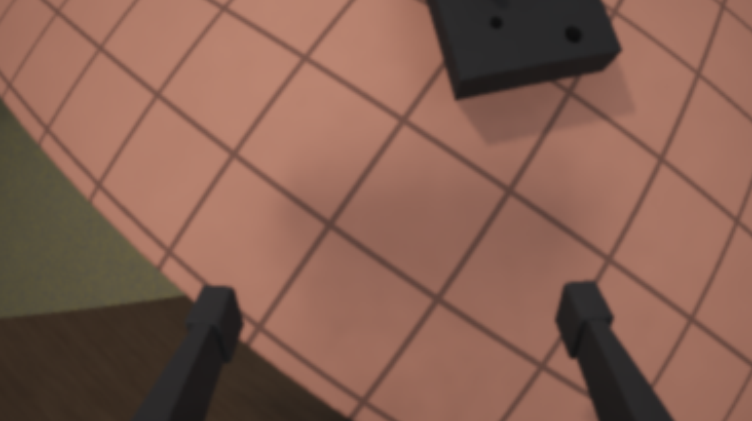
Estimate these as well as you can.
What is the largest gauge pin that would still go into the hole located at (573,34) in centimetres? 0.8cm
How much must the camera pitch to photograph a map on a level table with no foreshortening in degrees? 7 degrees
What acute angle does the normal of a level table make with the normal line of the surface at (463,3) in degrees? 0 degrees
